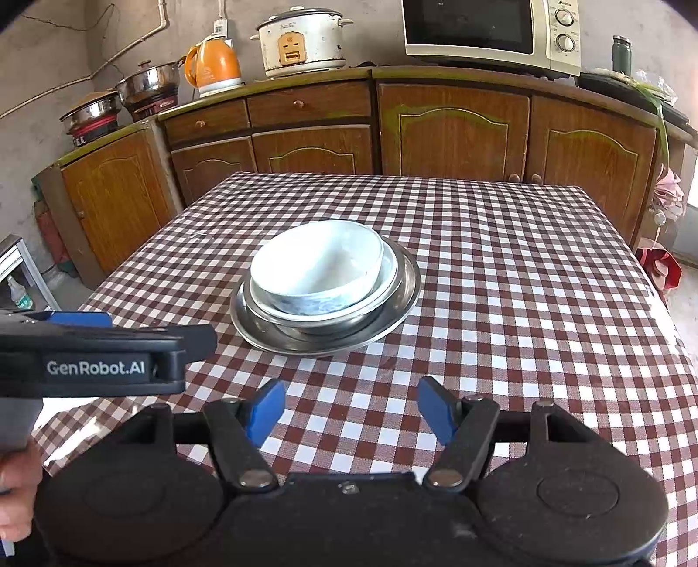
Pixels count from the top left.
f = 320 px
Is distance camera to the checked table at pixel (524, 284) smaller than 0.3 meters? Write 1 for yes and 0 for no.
0
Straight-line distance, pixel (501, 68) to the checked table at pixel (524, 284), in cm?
65.7
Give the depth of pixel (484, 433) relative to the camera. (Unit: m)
0.072
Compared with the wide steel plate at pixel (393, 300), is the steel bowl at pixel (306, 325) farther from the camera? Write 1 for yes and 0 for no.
0
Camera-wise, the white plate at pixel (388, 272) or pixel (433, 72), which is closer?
white plate at pixel (388, 272)
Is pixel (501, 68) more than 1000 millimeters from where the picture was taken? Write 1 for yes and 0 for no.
0
